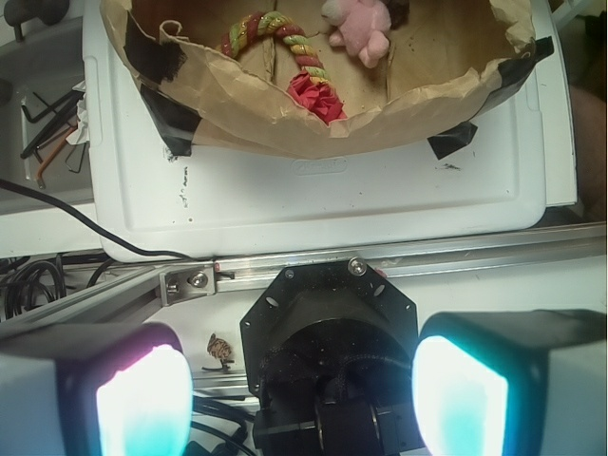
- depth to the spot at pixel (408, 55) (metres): 0.273
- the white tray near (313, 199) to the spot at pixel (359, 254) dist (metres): 0.063
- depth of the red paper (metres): 0.244
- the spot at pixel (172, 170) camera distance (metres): 0.275
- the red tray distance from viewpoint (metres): not found
